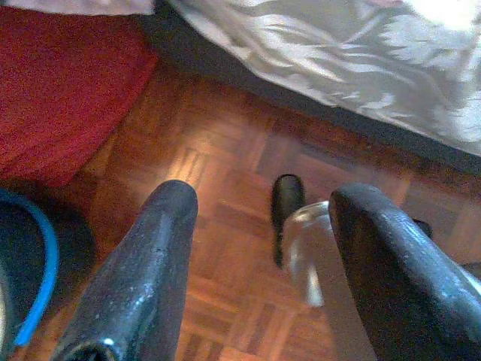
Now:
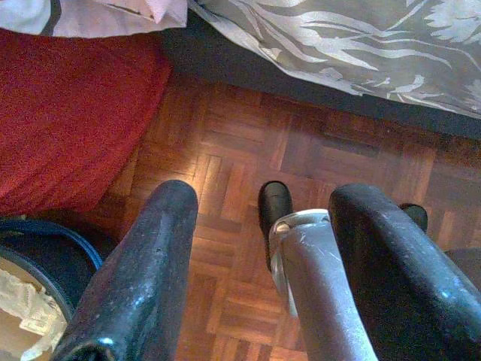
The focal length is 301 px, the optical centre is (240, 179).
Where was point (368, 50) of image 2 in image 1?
[332, 60]
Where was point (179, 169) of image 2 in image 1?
[158, 158]
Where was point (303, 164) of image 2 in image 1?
[278, 168]
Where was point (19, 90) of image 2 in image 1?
out of view
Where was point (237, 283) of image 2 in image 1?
[198, 278]
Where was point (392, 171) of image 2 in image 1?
hidden
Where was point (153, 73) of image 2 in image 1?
[137, 58]
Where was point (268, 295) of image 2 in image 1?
[227, 294]
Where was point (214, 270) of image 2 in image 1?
hidden
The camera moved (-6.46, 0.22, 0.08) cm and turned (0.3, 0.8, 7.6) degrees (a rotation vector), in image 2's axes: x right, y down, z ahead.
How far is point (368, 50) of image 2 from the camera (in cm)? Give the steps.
Same point in image 1: (332, 60)
Lens distortion: small
Corrected for the turn = (332, 60) rotated by (-0.3, -0.8, -7.6) degrees = (311, 51)
Parallax in x = 311 − 368 = -57 px
Pixels from centre = 311 − 240 = 71 px
Depth = (focal length × move right − pixels from centre × move ahead) / parallax = (301 × (-6.46) − 71 × 0.08) / (-57) = (-1944.46 − 5.68) / (-57) = -1950.14 / (-57) = 34.2 cm
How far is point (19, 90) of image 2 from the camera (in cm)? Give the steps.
Same point in image 1: out of view, so can't triangulate
Estimated depth ≈ 32.7 cm
